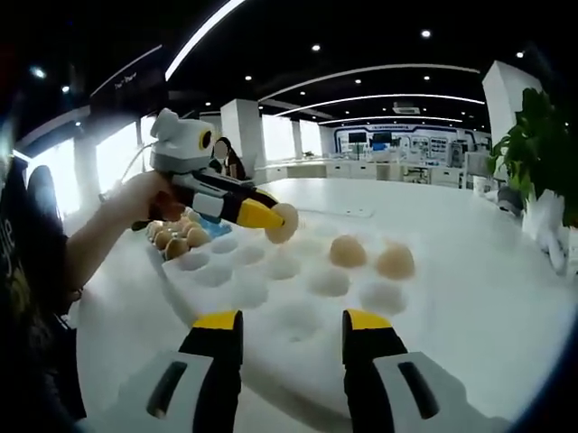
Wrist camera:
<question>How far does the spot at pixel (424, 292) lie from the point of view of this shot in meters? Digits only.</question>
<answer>0.13</answer>
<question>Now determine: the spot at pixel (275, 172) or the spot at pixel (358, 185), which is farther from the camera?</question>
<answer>spot at pixel (275, 172)</answer>
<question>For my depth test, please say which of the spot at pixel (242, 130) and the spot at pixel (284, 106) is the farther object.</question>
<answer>spot at pixel (284, 106)</answer>
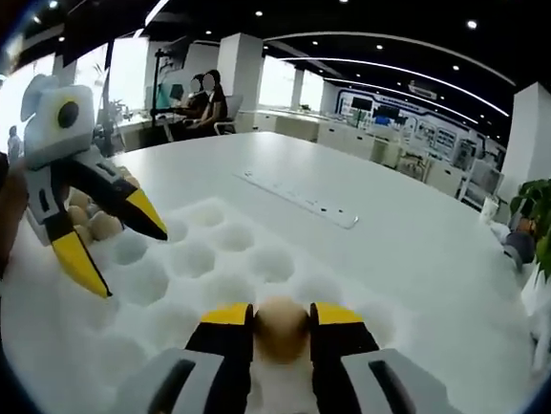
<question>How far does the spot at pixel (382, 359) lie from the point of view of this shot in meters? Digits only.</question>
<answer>0.05</answer>
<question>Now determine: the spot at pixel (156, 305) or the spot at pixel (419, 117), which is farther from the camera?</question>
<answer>spot at pixel (419, 117)</answer>
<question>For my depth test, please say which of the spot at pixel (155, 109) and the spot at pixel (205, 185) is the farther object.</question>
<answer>spot at pixel (155, 109)</answer>
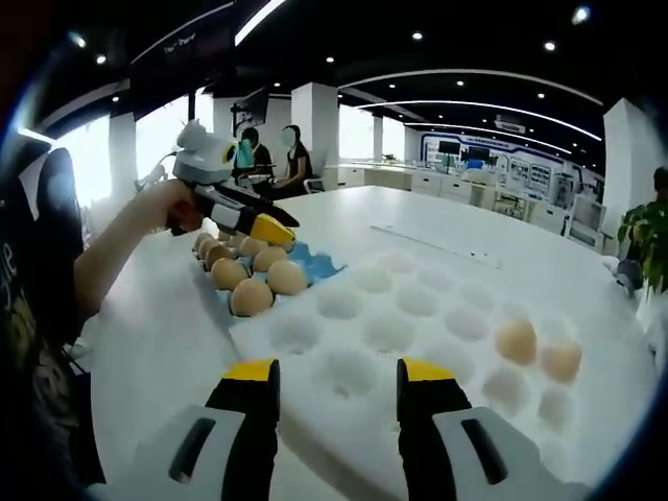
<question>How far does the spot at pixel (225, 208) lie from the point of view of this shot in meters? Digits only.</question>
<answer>0.22</answer>
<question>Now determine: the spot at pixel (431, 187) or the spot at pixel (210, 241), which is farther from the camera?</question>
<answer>spot at pixel (431, 187)</answer>
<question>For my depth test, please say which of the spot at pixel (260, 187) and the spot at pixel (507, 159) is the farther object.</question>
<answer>spot at pixel (507, 159)</answer>
